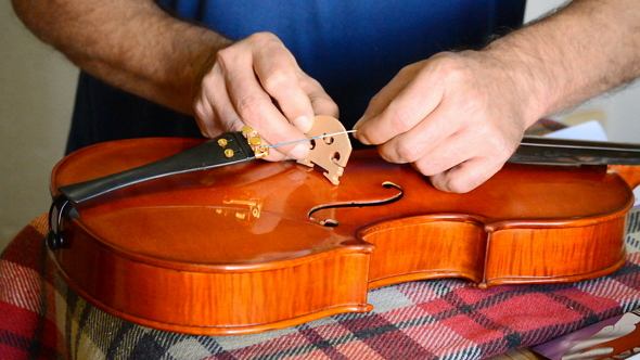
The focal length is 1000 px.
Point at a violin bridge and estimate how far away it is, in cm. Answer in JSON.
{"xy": [329, 148], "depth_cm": 54.2}
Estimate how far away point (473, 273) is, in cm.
52.2
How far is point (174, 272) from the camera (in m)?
0.44
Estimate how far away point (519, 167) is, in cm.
59.0
